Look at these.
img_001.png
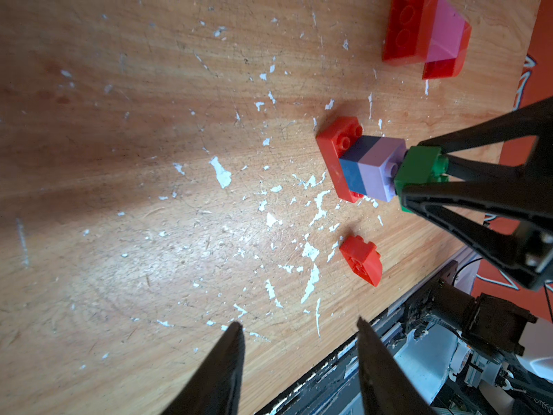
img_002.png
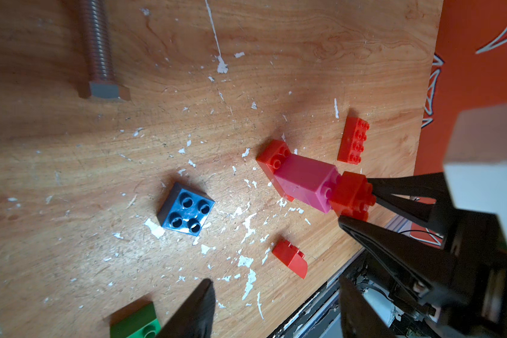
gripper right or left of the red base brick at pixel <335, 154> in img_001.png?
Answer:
left
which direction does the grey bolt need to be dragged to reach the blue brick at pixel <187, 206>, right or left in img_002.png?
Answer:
right
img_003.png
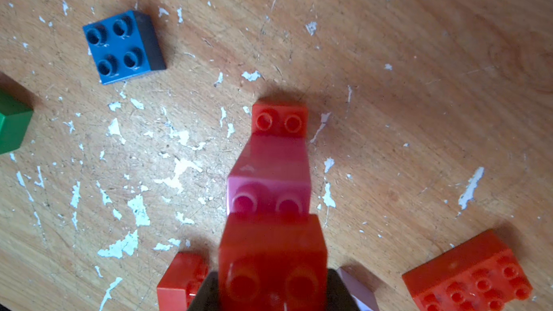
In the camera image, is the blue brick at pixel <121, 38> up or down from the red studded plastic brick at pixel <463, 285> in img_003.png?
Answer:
up
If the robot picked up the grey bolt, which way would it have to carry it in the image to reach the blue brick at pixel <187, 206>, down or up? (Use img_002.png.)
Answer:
down
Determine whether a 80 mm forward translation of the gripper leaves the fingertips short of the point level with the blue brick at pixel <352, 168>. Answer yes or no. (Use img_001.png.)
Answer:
Yes.
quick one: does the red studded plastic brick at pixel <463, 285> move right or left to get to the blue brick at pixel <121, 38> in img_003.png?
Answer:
left
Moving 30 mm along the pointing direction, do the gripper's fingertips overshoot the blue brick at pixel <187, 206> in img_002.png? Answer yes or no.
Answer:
No.
